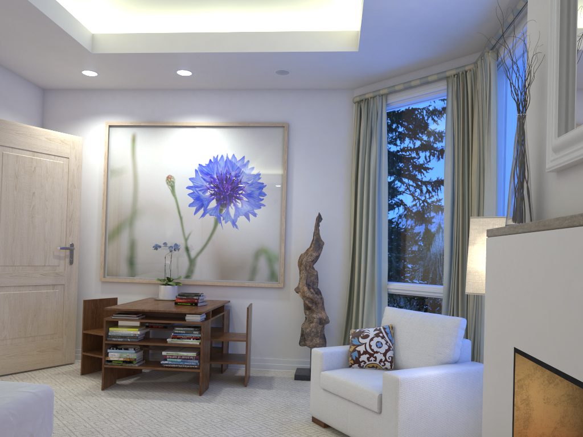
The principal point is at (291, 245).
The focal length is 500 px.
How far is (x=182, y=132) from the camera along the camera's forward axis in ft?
15.0

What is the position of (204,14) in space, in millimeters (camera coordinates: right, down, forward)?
(-647, -1713, 3735)

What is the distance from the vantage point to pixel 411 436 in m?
2.47

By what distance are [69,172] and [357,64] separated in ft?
8.59

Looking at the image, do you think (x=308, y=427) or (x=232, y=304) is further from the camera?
(x=232, y=304)

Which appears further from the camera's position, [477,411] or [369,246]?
[369,246]

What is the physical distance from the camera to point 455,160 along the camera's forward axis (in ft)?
11.9

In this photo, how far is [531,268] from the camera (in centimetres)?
133

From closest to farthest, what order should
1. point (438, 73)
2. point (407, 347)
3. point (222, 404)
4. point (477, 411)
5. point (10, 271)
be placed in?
point (477, 411)
point (407, 347)
point (222, 404)
point (438, 73)
point (10, 271)

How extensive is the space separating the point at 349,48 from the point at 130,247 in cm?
256

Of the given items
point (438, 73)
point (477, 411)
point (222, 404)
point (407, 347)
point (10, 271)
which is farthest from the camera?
point (10, 271)

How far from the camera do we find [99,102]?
4657 mm

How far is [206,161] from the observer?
4547mm

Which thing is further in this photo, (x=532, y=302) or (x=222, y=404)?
(x=222, y=404)

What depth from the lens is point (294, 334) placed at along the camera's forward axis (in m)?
4.45

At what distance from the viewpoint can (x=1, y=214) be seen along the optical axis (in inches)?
155

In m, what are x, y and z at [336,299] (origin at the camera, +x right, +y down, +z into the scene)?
(0.40, 0.47, 4.43)

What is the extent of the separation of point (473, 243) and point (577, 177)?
78 cm

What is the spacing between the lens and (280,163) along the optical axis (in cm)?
449

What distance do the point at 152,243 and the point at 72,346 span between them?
44.8 inches

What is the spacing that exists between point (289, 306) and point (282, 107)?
1.78 m

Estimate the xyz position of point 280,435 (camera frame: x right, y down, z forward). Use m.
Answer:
(-0.06, 1.08, 2.86)

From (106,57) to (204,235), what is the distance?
1.64 metres
